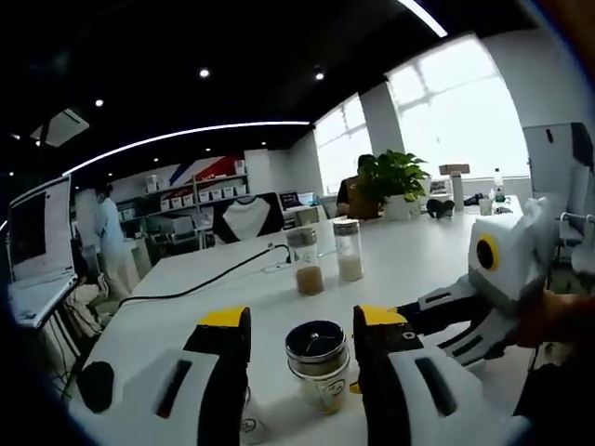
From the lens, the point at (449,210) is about 70.6 centimeters away.
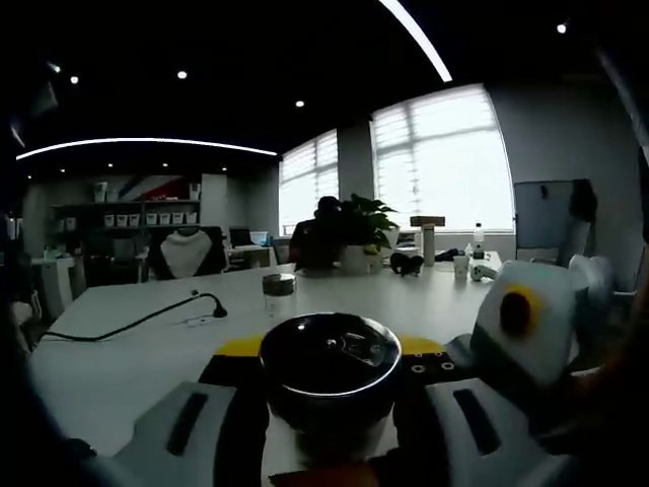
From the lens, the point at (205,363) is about 24.6 centimeters away.
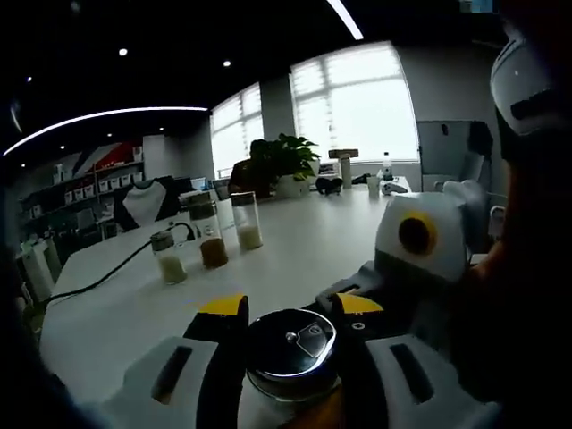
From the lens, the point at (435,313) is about 8.3 centimeters away.
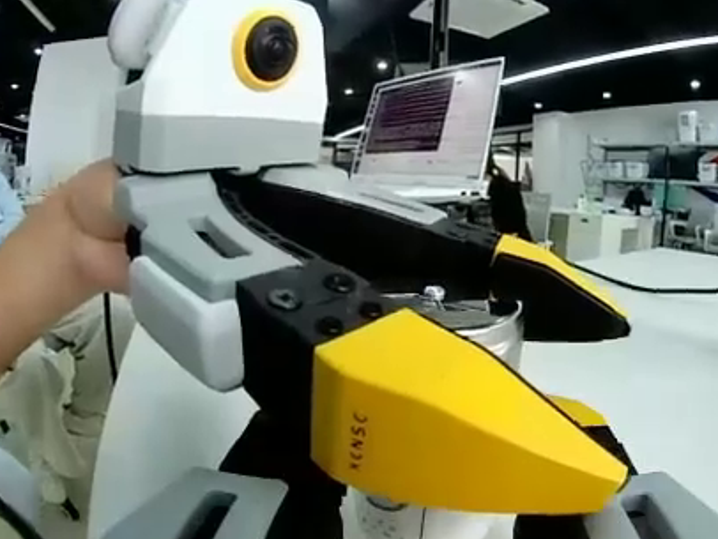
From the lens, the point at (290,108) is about 12.4 centimeters away.
